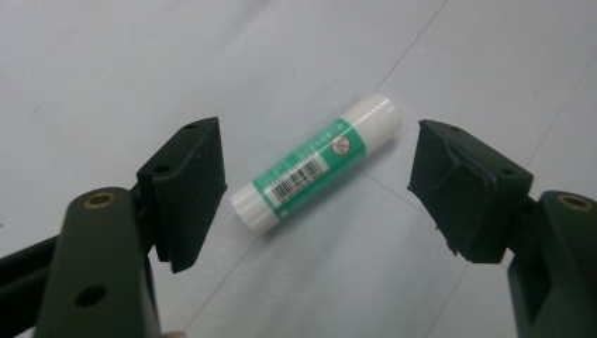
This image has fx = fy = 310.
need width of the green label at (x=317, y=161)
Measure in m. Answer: about 0.023 m
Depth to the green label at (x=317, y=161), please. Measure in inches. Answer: about 5.9 in
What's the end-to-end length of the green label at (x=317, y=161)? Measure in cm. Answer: about 5.5 cm
